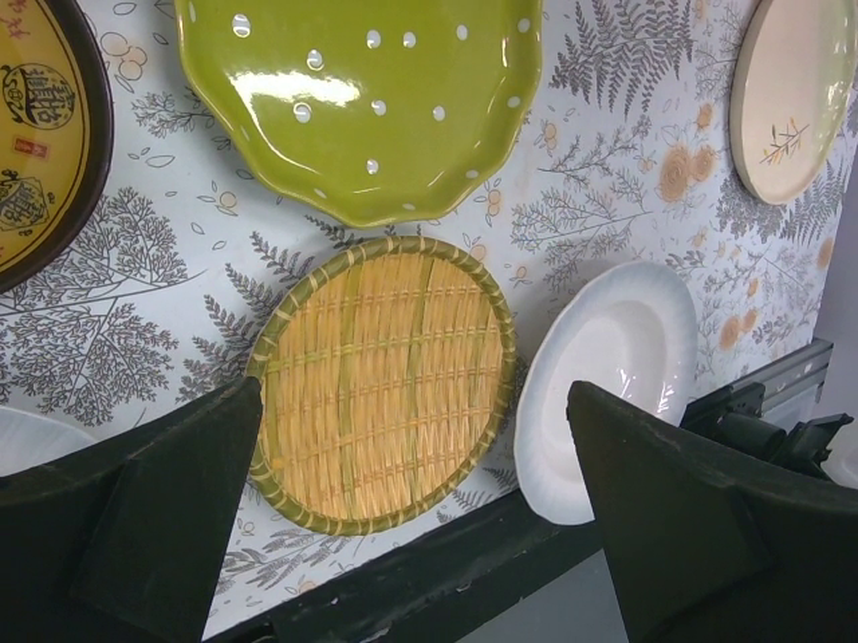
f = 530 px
From the camera, how far is the white plate at (624, 338)? (in meters) Round it.
Maybe 0.43 m.

Need the left-right offset of the white plate at (624, 338) wrt the fingertips. (in meters) Round it.
Should be 0.17 m to the right.

Checking alignment with the woven bamboo plate at (382, 362): does the arm go left or right?
Left for the woven bamboo plate at (382, 362).

How far forward, along the gripper's axis, is the woven bamboo plate at (382, 362) from the tips of the jaws? (in meters) Round it.
Roughly 0.10 m ahead of the tips.

